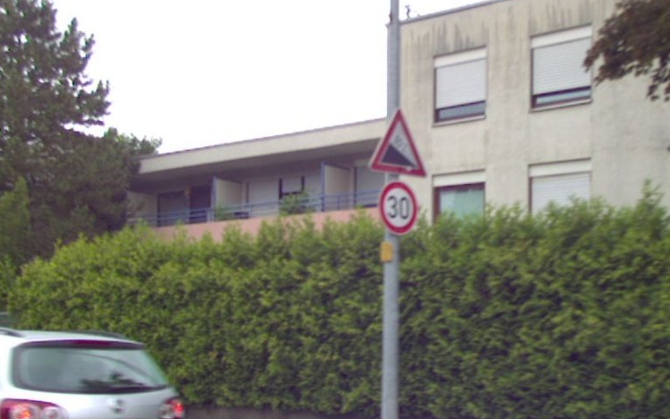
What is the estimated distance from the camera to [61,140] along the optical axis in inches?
1175

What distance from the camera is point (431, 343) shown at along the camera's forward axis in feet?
36.9

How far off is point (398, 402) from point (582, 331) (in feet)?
9.82

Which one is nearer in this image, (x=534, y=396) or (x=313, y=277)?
(x=534, y=396)

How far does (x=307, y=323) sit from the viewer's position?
492 inches

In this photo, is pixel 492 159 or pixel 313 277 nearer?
pixel 313 277

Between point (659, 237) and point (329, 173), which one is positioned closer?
point (659, 237)

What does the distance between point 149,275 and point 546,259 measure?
317 inches

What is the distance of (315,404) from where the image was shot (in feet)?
41.5

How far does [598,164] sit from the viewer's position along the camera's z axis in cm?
1789

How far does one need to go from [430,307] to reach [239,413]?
16.9 ft

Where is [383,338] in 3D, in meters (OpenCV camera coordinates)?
(0.66, 1.72, 11.69)

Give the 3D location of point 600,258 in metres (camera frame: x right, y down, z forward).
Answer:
(3.05, 0.55, 9.82)

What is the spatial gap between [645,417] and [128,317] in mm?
9633

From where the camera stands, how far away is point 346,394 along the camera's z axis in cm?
1216

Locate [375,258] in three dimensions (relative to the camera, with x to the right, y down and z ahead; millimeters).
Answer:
(574, 670, 12178)

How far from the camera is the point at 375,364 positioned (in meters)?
11.8

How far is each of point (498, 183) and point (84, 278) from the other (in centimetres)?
900

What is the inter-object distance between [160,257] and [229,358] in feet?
9.25

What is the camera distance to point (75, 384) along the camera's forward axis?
222 inches

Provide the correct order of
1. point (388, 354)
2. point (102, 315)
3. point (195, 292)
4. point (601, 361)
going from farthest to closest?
point (102, 315) > point (195, 292) > point (388, 354) > point (601, 361)

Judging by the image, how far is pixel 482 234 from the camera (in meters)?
11.4

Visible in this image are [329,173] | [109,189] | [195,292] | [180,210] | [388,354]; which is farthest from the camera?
[180,210]
